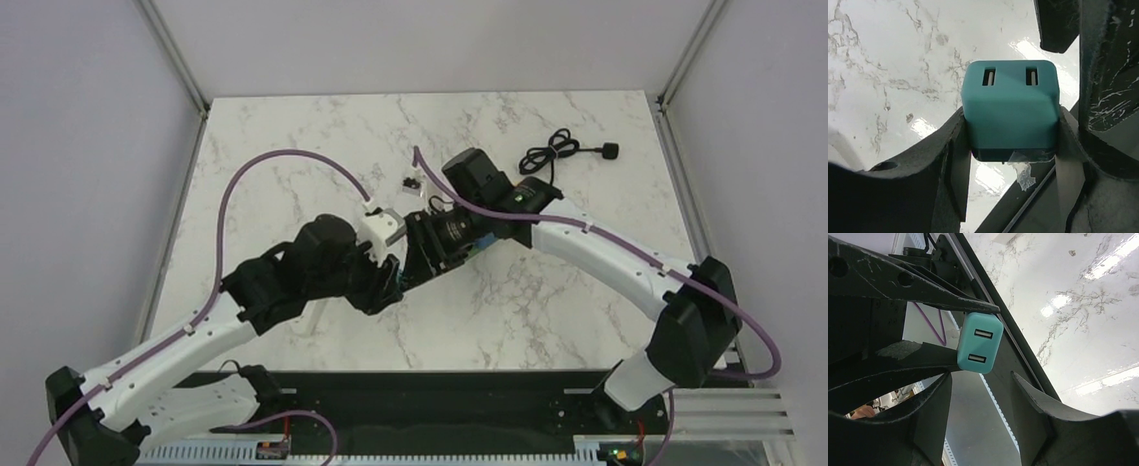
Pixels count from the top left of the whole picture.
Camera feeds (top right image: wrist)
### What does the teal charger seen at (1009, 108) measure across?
Best guess: 0.039 m.

